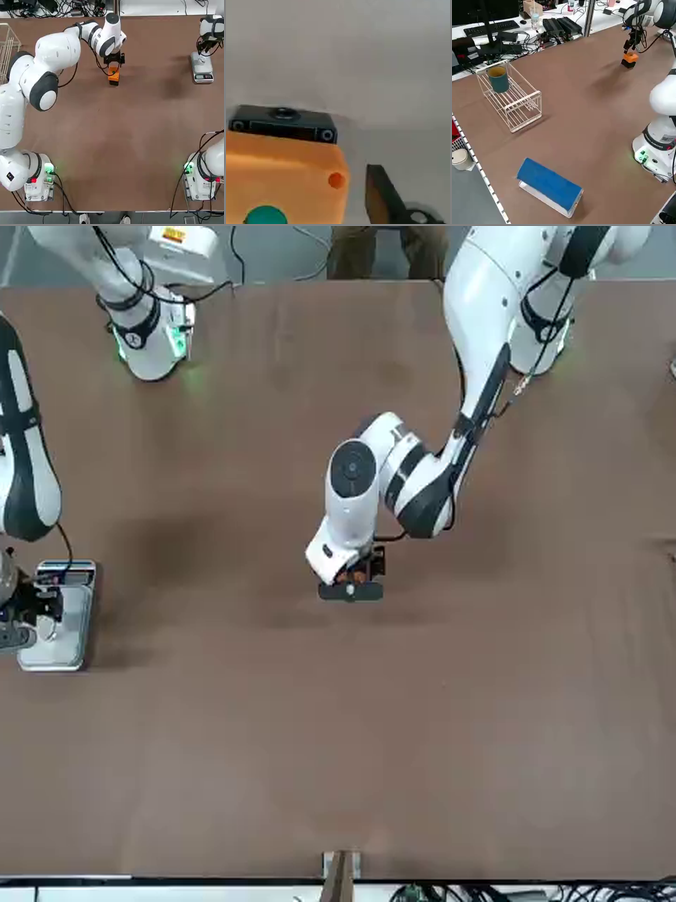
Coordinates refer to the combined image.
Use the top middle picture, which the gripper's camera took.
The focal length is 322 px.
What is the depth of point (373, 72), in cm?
23.0
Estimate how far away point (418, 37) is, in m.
0.227
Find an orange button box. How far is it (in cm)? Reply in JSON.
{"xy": [271, 194], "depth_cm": 15.5}
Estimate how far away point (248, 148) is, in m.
0.163
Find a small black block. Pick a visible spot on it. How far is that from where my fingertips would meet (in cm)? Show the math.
Where the fingertips would meet: at (275, 169), depth ~ 15.6 cm
Small black block: at (282, 123), depth ~ 20.3 cm
Forward = object depth - fingertip depth = 20.3 - 15.6 = 4.7 cm
Right of the fingertips ~ 0.2 cm
Down from the fingertips ~ -1.4 cm
Total distance = sqrt(forward**2 + right**2 + down**2) = sqrt(4.7**2 + 0.2**2 + (-1.4)**2) = 4.9 cm
